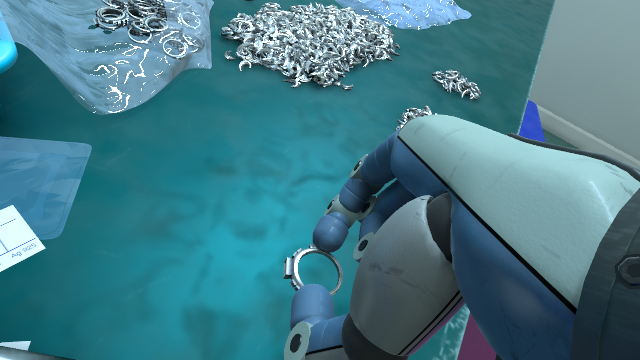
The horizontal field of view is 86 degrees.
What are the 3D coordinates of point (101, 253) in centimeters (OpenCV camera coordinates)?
(-12.4, 4.2, 19.6)

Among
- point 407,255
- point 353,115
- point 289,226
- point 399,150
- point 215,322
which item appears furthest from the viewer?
point 353,115

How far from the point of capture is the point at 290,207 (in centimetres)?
25.3

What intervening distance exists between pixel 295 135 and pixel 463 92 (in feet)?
0.817

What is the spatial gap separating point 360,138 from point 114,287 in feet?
0.742

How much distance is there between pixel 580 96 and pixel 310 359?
7.757 feet

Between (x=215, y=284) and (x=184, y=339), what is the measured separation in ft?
0.107

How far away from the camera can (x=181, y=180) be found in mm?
242

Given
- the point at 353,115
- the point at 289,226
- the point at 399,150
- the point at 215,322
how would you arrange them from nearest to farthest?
the point at 399,150, the point at 215,322, the point at 289,226, the point at 353,115

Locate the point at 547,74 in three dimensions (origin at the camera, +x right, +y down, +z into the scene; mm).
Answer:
(1268, -588, 1931)

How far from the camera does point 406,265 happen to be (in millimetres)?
75

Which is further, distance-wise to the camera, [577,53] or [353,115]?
[577,53]

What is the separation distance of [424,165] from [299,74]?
28.8 centimetres

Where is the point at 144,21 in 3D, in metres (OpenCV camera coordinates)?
(-0.167, -0.151, 0.329)

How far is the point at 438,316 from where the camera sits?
77 millimetres

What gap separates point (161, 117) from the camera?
0.275 metres

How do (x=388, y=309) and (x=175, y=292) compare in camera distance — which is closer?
(x=388, y=309)

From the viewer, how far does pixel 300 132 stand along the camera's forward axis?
0.309 metres

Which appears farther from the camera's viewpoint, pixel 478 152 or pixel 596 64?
pixel 596 64

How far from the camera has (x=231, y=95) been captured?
315mm

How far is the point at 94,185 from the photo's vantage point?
8.72 inches

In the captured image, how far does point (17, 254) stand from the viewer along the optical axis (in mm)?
183

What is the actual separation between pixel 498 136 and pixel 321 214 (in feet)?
0.594
